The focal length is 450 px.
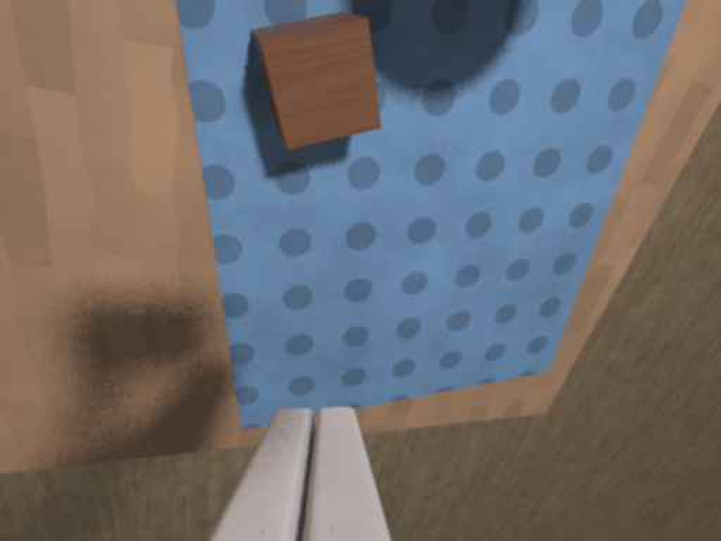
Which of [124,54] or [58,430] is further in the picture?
[58,430]

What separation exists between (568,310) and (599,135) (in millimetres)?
138

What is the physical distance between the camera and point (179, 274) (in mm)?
245

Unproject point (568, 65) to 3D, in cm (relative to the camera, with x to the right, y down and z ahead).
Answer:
(11.1, -10.9, 23.9)

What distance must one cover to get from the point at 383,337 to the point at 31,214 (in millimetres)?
210

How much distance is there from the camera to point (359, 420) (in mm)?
354

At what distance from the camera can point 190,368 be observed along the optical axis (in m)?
0.281

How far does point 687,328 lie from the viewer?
1.794 metres

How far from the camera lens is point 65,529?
1.434 metres

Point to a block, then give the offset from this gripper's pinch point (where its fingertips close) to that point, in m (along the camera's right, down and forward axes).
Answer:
(318, 78), offset (-0.007, -0.106, 0.077)

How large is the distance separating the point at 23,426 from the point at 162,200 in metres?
0.173

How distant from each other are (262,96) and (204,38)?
0.032 meters

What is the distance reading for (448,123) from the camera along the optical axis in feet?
0.782

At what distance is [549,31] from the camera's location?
0.744 ft

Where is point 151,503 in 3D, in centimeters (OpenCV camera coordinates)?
(-69.1, 77.0, 148.1)

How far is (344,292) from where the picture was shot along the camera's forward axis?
280 mm

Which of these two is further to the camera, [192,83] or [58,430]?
[58,430]

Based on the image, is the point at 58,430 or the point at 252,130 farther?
the point at 58,430
